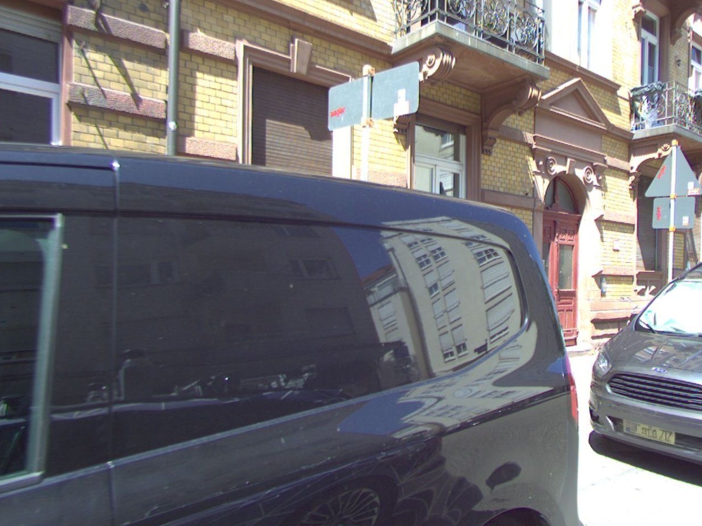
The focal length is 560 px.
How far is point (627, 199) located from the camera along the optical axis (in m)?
11.4

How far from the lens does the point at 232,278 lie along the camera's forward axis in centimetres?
137

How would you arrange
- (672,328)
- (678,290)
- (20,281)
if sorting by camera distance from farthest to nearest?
(678,290) > (672,328) > (20,281)

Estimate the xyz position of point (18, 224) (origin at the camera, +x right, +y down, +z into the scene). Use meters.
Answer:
(-0.65, -0.07, 1.16)

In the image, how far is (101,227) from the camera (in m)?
1.23

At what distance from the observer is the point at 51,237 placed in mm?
1186

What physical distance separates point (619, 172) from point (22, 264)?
39.3 feet

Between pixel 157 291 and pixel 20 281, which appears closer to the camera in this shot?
pixel 20 281

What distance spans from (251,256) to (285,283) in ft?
0.35

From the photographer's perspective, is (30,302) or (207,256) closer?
(30,302)

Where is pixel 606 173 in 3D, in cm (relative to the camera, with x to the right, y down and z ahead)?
(516, -173, 1092)

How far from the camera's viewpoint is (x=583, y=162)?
1041cm

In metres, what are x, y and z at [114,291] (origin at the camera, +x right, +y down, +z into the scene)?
(-0.50, 0.06, 1.24)

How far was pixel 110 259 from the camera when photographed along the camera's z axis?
110cm

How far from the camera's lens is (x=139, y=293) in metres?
1.26

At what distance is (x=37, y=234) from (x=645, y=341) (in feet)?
14.1

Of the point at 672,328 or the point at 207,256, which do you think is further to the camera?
the point at 672,328

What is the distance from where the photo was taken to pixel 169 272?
130 centimetres

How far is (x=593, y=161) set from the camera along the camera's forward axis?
10499mm

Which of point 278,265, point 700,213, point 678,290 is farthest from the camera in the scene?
point 700,213

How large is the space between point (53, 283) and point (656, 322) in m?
4.88

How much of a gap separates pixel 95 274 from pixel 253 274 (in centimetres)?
36

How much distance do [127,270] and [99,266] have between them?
0.05 m
